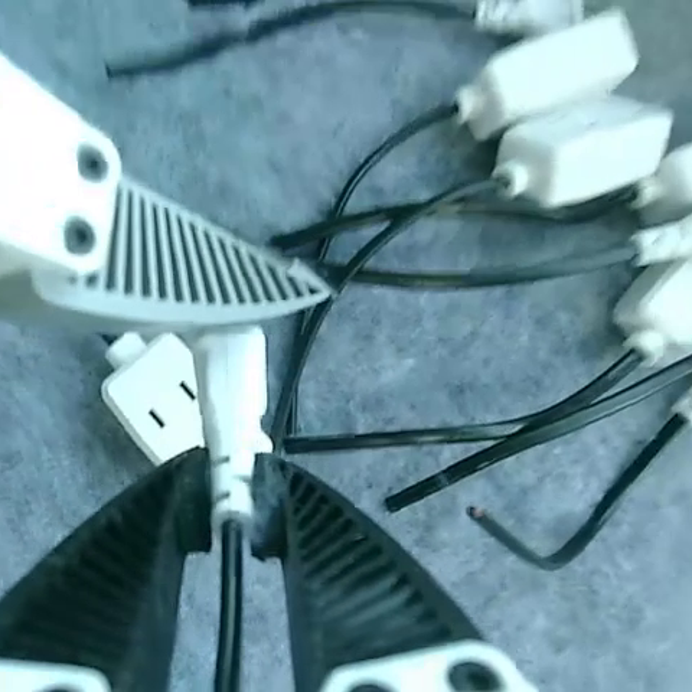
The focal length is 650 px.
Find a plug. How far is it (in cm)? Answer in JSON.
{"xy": [545, 72], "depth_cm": 20.5}
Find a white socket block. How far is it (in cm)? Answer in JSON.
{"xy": [686, 180], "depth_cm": 21.0}
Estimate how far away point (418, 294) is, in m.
0.218
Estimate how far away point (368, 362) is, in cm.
21.3
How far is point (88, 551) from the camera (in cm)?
9.7
